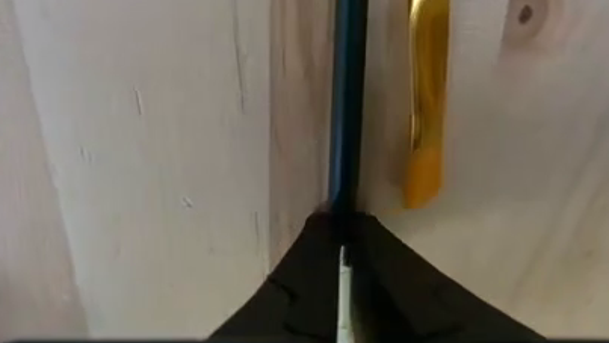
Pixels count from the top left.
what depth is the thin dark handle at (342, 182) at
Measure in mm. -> 88 mm or so.
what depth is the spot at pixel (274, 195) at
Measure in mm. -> 90 mm or so.
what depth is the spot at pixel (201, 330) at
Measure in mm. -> 107 mm or so.
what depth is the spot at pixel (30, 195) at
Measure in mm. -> 85 mm or so.
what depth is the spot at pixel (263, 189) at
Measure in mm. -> 89 mm or so.
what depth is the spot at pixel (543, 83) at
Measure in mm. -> 83 mm or so.
